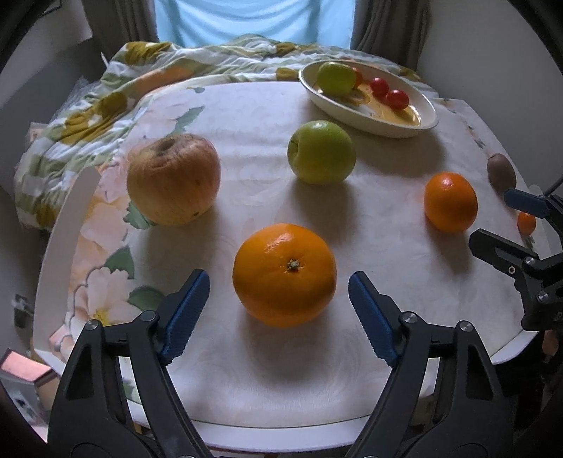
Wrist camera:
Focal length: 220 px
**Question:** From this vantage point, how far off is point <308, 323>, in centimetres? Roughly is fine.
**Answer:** Point <308, 323> sits about 13 cm away.

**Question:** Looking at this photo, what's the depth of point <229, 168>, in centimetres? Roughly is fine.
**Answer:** 19 cm from the camera.

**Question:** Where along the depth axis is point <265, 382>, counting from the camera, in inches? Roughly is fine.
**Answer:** 4 in from the camera.

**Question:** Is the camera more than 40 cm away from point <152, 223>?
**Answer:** No

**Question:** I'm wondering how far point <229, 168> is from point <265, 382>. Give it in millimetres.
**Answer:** Somewhere around 175 mm.

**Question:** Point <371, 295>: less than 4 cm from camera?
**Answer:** No

